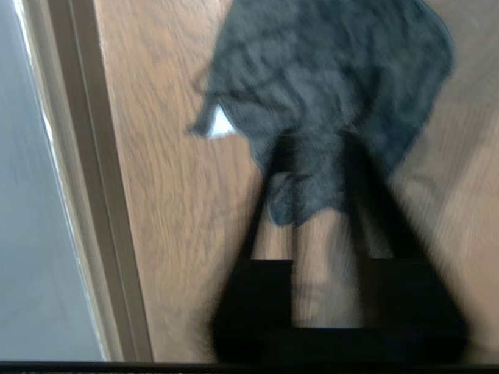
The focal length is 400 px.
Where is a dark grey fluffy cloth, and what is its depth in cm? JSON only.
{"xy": [331, 64], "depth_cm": 34.5}
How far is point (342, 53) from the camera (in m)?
0.339
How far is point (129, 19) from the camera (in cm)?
35.6
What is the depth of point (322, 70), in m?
0.349
